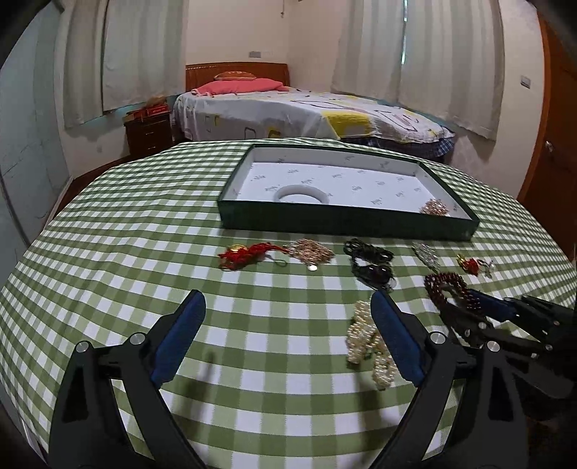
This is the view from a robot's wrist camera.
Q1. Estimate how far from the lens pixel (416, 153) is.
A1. 102.0 cm

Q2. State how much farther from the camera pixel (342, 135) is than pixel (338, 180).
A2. 29.6 cm

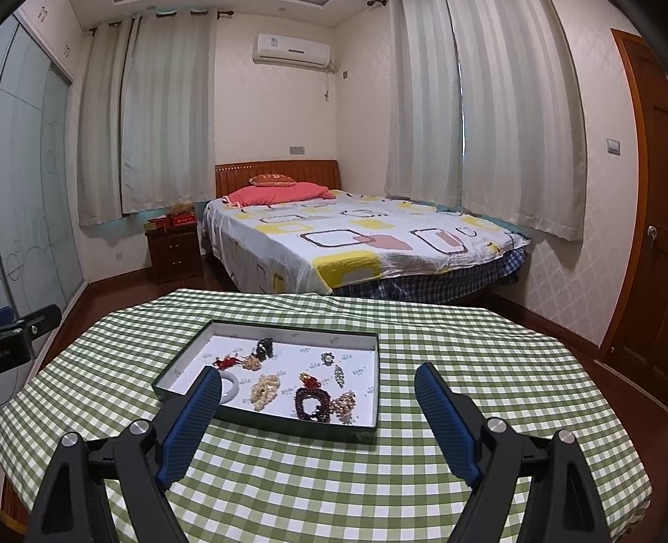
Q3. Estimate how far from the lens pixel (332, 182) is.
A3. 302.8 cm

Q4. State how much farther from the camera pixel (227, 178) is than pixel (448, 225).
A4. 99.9 cm

